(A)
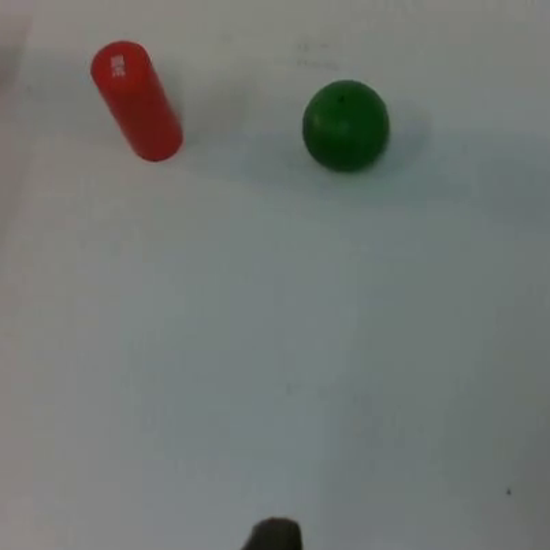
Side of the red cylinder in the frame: left.
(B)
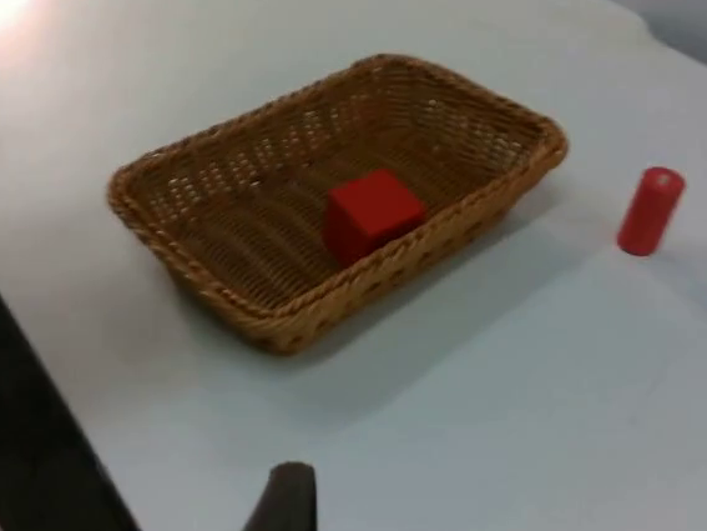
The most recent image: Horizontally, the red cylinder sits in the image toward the right.
